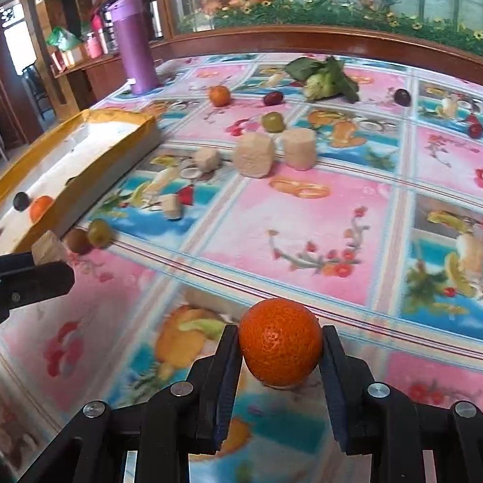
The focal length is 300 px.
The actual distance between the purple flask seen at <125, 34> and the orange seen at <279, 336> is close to 60.2 cm.
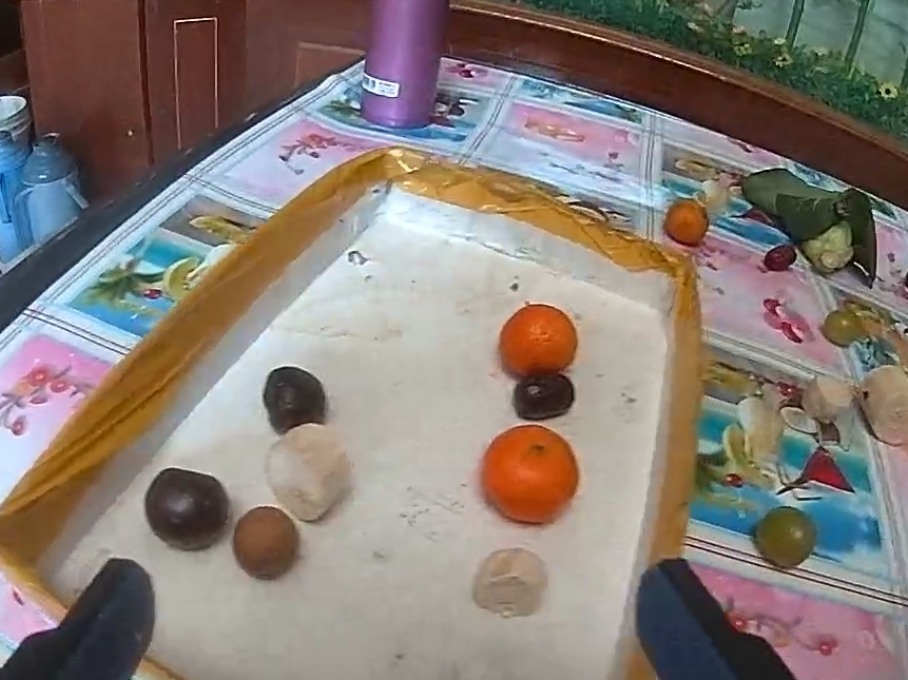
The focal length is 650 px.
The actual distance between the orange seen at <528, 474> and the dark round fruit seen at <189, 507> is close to 11.2 cm.
